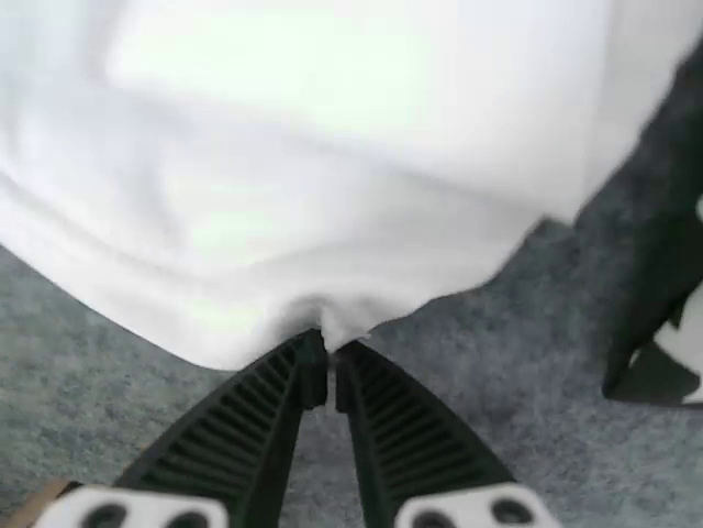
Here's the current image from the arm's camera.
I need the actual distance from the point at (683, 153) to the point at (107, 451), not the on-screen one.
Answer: In the real scene, the point at (683, 153) and the point at (107, 451) are separated by 174 mm, point to point.
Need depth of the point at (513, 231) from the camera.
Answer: The point at (513, 231) has a depth from the camera of 114 mm.
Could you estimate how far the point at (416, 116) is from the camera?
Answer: From the viewpoint of this photo, the point at (416, 116) is 103 mm away.
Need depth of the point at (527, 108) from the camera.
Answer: The picture puts the point at (527, 108) at a depth of 101 mm.
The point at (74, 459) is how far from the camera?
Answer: The camera is separated from the point at (74, 459) by 159 mm.
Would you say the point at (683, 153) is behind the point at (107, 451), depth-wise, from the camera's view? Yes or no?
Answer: no
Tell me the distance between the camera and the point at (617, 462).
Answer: Along the camera's viewing axis, the point at (617, 462) is 145 mm out.
